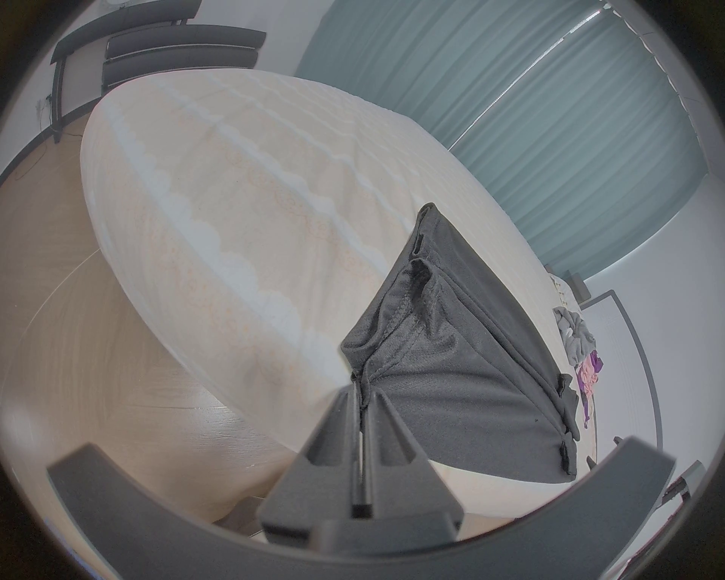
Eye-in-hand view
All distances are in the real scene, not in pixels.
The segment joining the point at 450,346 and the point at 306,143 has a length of 223 mm.
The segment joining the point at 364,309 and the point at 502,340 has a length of 157 mm.
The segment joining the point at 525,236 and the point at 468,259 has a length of 1750 mm.
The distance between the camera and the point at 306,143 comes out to 165 mm.
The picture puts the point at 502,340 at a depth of 170 mm.
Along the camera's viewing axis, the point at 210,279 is 81 mm out.
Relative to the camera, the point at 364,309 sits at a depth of 114 mm.
